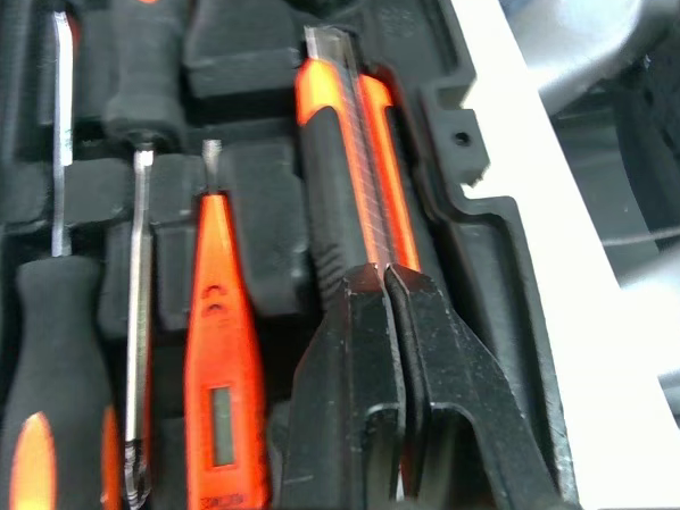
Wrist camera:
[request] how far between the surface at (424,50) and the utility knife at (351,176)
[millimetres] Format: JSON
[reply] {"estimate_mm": 52}
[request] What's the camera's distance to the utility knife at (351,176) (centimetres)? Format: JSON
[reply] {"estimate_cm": 12.1}
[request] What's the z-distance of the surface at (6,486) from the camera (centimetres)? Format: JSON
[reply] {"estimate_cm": 9.6}
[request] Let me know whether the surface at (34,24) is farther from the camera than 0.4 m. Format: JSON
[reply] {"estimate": false}
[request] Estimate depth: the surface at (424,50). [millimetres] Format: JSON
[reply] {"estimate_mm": 139}
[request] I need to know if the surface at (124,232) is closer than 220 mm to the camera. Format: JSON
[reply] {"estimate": true}
